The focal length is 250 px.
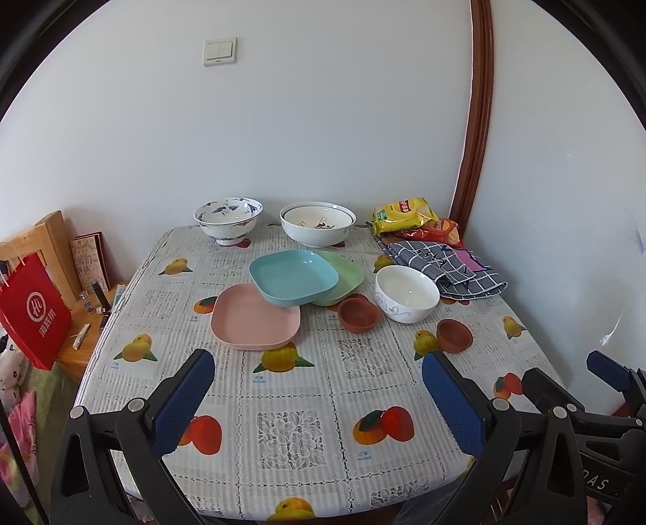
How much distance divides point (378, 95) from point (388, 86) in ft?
0.15

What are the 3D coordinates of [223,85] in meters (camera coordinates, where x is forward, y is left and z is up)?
(0.476, 0.258, 0.525)

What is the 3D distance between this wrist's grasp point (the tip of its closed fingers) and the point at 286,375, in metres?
0.22

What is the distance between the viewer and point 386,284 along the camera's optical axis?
459mm

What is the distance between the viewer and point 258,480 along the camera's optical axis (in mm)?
205

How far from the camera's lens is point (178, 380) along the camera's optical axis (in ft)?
0.26

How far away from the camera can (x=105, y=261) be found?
67.2 centimetres

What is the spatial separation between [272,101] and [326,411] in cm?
70.6

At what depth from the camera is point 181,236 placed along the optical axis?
62.4 cm

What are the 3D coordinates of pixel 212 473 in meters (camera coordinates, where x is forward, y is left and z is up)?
(0.201, 0.121, -0.220)

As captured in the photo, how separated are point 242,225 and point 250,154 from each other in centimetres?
22.9

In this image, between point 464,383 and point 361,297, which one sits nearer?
point 464,383

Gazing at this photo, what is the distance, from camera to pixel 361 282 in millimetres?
467

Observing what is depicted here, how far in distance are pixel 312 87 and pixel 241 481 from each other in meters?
0.82

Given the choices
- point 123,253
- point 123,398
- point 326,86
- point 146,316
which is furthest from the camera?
point 123,253

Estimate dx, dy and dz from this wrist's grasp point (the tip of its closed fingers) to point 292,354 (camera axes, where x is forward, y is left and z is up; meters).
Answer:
(0.230, 0.040, -0.075)

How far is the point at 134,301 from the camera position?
0.41m

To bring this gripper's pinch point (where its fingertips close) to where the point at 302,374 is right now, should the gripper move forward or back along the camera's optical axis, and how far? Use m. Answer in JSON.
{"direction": "forward", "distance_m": 0.202}

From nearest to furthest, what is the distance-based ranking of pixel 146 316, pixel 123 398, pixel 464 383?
pixel 464 383
pixel 123 398
pixel 146 316

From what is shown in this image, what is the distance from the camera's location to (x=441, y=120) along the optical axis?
1.989 ft

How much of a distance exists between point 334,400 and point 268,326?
160 millimetres

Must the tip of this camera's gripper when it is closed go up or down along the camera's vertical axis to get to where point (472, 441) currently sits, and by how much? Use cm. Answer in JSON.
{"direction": "down", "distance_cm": 1.9}

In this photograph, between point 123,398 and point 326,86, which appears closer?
point 123,398

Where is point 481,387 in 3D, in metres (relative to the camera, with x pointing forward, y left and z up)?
(0.311, -0.263, -0.172)

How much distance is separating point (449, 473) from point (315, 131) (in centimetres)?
78.6

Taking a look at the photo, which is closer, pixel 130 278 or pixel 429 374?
pixel 429 374

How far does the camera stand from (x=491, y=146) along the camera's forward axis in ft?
1.90
